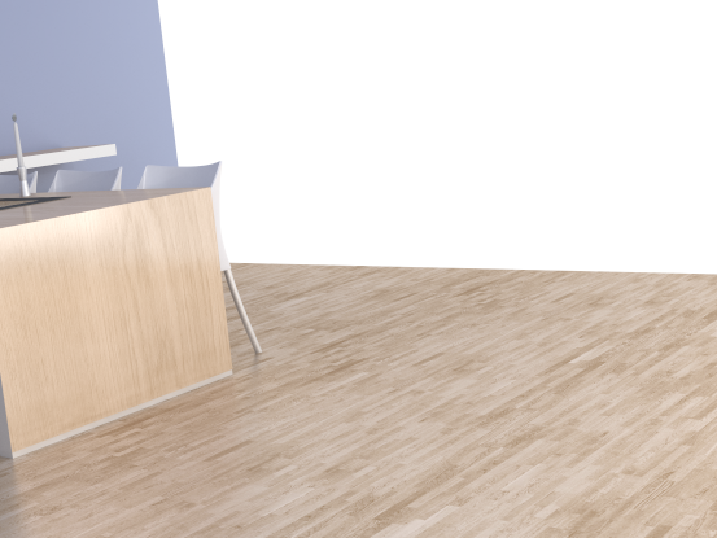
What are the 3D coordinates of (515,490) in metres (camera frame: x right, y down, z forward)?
(0.39, 0.55, 2.91)

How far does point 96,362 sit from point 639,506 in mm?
1917

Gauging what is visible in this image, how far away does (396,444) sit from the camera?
3364mm

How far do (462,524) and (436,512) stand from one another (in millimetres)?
103

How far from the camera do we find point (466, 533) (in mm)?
2678

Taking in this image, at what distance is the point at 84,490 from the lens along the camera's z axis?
3.24 m

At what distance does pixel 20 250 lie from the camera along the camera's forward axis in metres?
3.60

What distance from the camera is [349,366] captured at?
4.32 meters

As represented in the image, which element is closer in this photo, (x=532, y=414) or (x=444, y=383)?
(x=532, y=414)

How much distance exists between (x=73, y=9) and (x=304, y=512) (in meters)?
4.53

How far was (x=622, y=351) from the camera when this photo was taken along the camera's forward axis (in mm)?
4118

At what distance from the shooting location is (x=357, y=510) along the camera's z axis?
9.48 ft

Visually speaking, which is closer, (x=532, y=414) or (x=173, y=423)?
(x=532, y=414)

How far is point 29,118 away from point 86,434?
10.2ft

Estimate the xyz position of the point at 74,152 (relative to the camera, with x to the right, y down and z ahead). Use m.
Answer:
(-1.51, -0.62, 6.08)

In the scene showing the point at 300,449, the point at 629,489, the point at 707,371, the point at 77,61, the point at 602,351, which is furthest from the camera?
the point at 77,61

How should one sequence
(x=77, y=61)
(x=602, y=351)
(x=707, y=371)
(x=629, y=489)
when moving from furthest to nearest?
1. (x=77, y=61)
2. (x=602, y=351)
3. (x=707, y=371)
4. (x=629, y=489)

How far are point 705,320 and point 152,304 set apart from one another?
2.10 m

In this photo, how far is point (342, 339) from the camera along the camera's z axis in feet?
15.7

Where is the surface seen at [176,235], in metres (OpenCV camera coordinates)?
(-0.65, -0.12, 4.13)

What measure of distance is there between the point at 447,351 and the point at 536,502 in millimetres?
1579

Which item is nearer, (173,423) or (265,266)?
(173,423)

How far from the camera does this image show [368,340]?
4.70 metres
